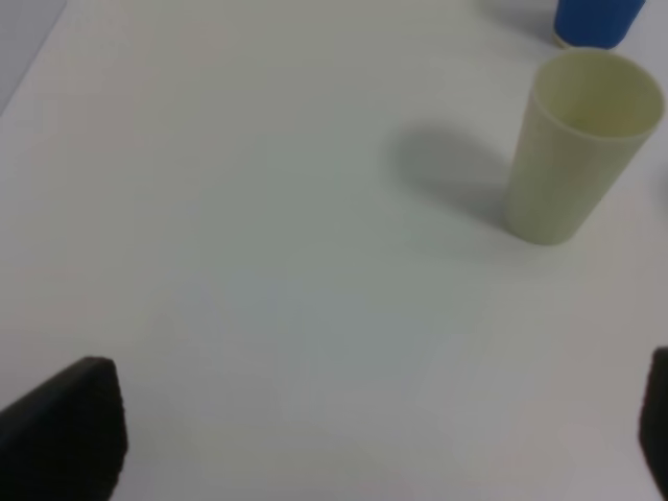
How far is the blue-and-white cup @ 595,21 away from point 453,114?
12.9cm
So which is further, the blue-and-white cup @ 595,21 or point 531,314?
The blue-and-white cup @ 595,21
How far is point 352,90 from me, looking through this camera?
50.3cm
